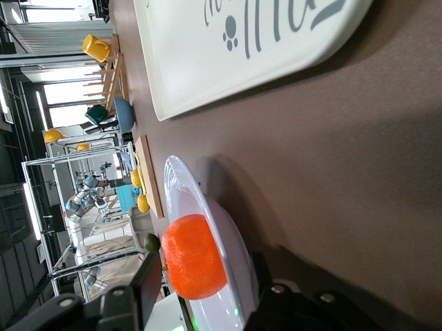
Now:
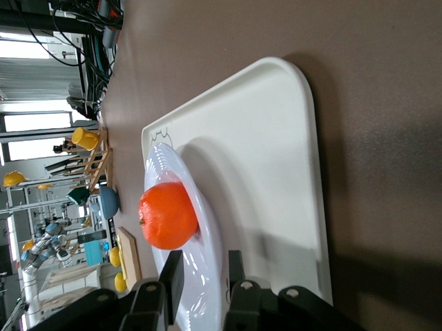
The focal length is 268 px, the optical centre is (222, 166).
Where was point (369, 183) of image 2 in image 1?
out of view
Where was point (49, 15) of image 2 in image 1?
out of view
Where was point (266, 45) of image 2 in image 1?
out of view
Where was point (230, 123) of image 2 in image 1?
out of view
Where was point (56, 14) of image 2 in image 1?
out of view
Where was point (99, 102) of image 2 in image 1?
[109, 12]
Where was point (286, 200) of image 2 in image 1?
out of view
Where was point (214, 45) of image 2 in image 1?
out of view
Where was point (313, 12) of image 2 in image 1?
out of view
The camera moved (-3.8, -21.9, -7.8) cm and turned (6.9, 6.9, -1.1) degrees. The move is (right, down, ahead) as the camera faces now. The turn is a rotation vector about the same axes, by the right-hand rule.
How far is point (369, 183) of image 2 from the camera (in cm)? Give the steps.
Same point in image 1: out of view, so can't triangulate
Depth by eye ≈ 12.6 cm
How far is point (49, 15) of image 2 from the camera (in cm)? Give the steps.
Same point in image 1: out of view, so can't triangulate
Depth by eye ≈ 73.9 cm
